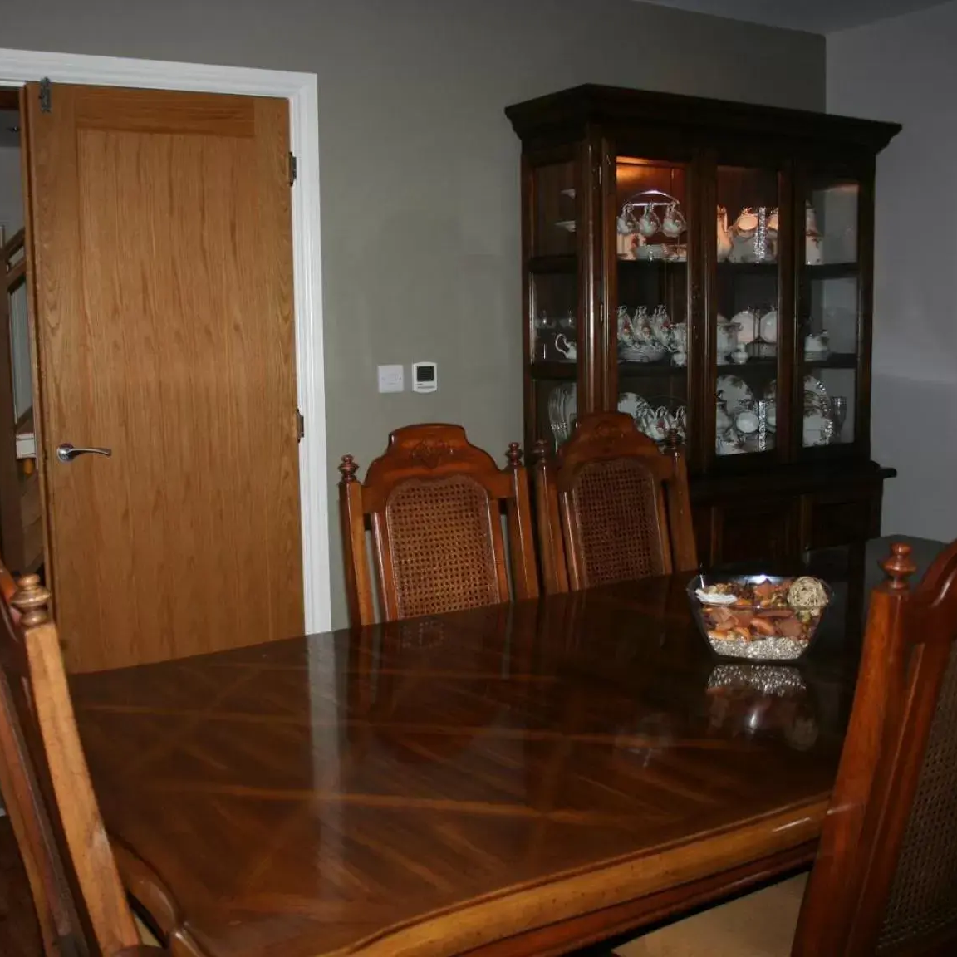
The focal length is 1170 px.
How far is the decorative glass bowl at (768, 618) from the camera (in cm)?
190.5
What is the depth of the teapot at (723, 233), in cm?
396.8
